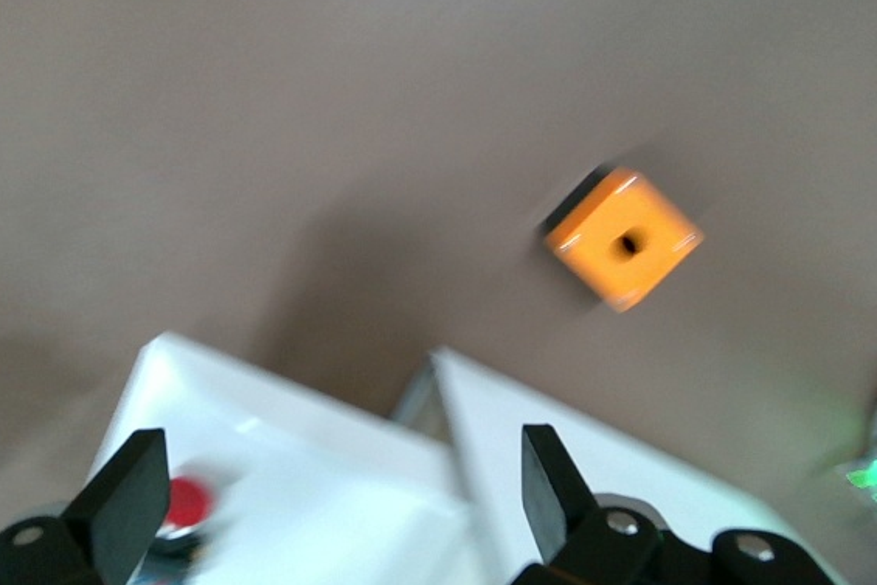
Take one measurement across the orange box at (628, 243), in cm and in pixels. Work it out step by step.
Actual size ≈ 9.9 cm
Edges: (575, 190), (663, 278)
Size in the image = √((663 − 575)² + (278 − 190)²) = 124 px
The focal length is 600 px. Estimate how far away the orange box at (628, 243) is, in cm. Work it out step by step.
Depth = focal length × actual size ÷ size in the image = 600 × 9.9 ÷ 124 = 47.9 cm
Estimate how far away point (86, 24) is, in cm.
46.5
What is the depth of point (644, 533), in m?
0.101
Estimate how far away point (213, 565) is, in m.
0.395
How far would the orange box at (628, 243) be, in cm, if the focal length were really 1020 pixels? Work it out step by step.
Depth = focal length × actual size ÷ size in the image = 1020 × 9.9 ÷ 124 = 81.4 cm
